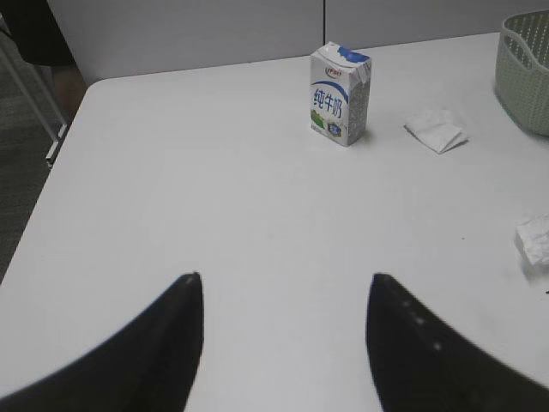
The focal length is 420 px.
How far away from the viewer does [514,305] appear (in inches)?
14.09

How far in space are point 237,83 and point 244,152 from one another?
0.158 m

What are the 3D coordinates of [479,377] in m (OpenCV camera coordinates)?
(0.034, 0.031, 0.071)

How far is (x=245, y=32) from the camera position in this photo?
634mm

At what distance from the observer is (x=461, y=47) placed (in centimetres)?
65.6

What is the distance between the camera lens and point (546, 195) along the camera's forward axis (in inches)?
17.33

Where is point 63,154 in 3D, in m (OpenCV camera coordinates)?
(-0.270, -0.047, 0.543)

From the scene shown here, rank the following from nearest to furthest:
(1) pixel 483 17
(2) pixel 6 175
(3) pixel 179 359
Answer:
(3) pixel 179 359 < (1) pixel 483 17 < (2) pixel 6 175

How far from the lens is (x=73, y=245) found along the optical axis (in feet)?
1.440

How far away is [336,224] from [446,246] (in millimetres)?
106

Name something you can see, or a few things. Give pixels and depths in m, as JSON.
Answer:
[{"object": "small wad", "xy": [436, 130], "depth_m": 0.513}]

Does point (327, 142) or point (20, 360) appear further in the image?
point (327, 142)

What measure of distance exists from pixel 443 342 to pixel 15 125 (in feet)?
6.634

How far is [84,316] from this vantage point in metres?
0.382

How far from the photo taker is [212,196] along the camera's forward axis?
47.3 centimetres

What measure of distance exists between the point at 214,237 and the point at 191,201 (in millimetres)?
60

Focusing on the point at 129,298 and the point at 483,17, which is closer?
the point at 129,298

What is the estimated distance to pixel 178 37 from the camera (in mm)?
630
